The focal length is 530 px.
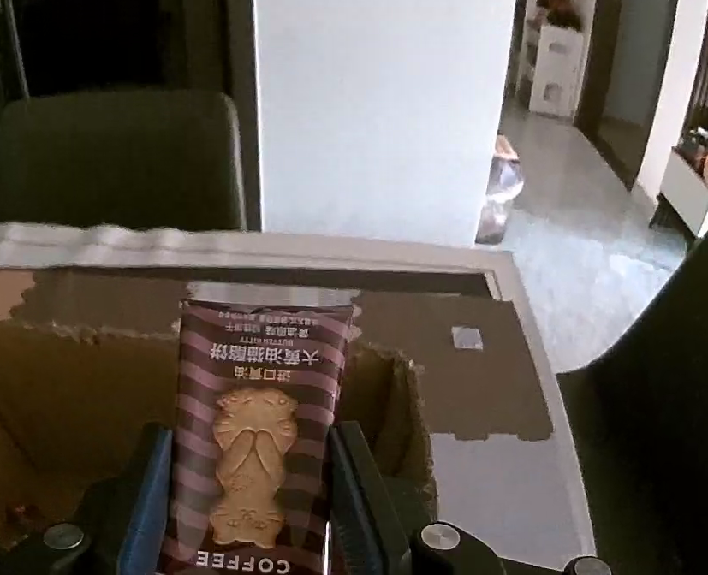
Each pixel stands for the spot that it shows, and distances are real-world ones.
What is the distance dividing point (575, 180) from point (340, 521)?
8.944 feet

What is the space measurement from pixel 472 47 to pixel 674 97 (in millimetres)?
1518

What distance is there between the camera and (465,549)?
0.078 meters

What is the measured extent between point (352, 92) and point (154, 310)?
926 mm

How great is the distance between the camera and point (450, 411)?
397 millimetres

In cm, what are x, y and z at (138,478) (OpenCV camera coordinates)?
(-3.9, 3.6, 8.9)

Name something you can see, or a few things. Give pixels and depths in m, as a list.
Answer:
- box [38,391]: 0.239 m

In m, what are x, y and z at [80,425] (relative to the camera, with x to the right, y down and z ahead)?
(-0.150, 0.079, 0.260)

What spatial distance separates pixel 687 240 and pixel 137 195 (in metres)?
2.218

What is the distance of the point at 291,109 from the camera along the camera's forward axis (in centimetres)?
124.1

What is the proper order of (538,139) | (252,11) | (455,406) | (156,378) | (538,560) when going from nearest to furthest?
1. (156,378)
2. (538,560)
3. (455,406)
4. (252,11)
5. (538,139)

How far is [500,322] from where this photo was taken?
483mm

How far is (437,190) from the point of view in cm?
138.7

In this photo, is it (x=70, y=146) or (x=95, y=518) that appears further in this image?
(x=70, y=146)

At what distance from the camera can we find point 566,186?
2.445 metres

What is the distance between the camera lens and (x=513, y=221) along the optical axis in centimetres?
211.8

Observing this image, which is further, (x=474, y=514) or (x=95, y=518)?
(x=474, y=514)

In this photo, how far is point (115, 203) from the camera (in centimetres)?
64.0
